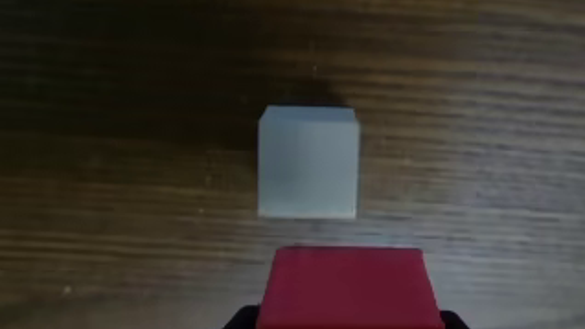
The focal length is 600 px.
Q: How far do you reckon pixel (67, 140) is from pixel (74, 21)? Answer in cm. Just the number.
A: 3.5
Q: Is it more than 8 cm from the camera to pixel (422, 37)? Write 1 for yes and 0 for no.
A: 1
Q: How far is pixel (109, 168) from where the picture was taken? Answer in cm. Just the number.
A: 18.4
Q: How far away does pixel (74, 21) sit from the point where this was shot? Answer in cm. Just the number.
A: 17.4
Q: In this picture, how far from the camera is pixel (457, 34)? Answer in cm. Just the number.
A: 17.1
Q: Which is at a greater distance from the camera, pixel (282, 208) or pixel (67, 140)?
A: pixel (67, 140)
Q: What's the camera depth reading for pixel (113, 45)? Answer in cm. Just the number.
A: 17.6
